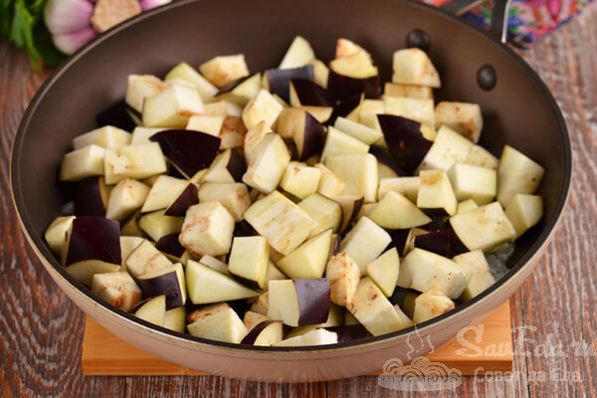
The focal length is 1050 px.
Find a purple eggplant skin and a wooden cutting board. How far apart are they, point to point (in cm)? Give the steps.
Purple eggplant skin: pixel (188, 149), depth ≈ 51.2 cm
Wooden cutting board: pixel (150, 364), depth ≈ 48.4 cm
Difference in the image plane ≈ 10.1 cm
Depth difference = 51.2 - 48.4 = 2.8 cm
Total distance = sqrt(difference in the image plane^2 + depth difference^2) = sqrt(10.1^2 + 2.8^2) = 10.5 cm
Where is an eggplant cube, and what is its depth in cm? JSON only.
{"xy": [280, 222], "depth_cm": 47.7}
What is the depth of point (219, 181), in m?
0.511
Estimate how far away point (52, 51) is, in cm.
64.2
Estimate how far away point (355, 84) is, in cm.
55.6
